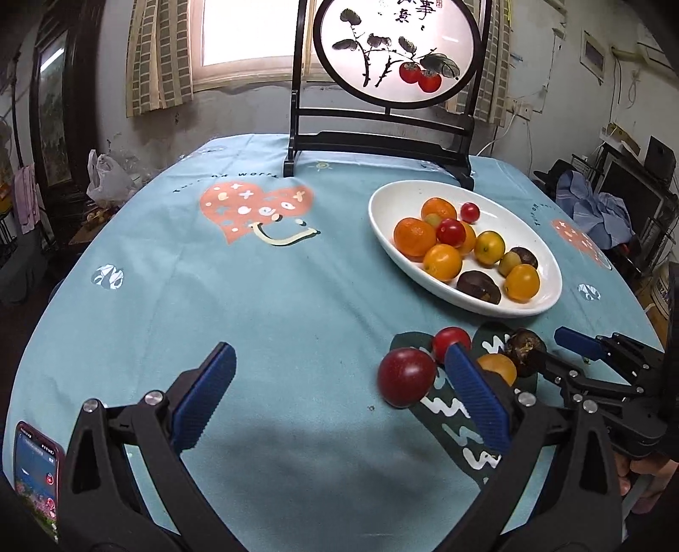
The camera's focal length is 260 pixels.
Q: How far away does point (x=506, y=203) sit from the point where this was shot? Reply in plain English.
A: Looks like 16.3 inches.
Q: please estimate depth for the blue tabletop at (x=255, y=306)
Reply in plain English.
A: Roughly 8.1 inches from the viewpoint.
Q: What is the distance between the dark red plum at (x=406, y=377) and point (x=256, y=361), measured point to point? Reply in plain English.
A: Around 4.0 inches.
